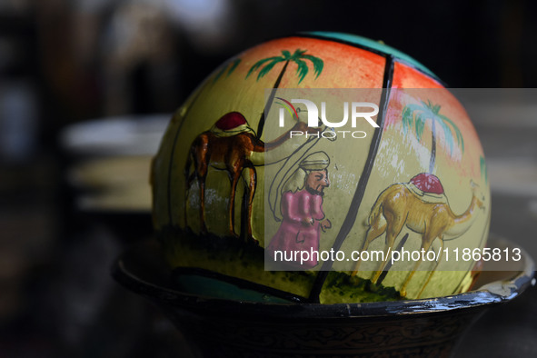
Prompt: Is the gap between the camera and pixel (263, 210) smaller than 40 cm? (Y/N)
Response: Y

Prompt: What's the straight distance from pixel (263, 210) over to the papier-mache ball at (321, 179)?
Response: 1.9 cm

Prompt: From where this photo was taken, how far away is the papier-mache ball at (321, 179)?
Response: 24.7 cm

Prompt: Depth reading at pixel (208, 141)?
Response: 26.2 cm

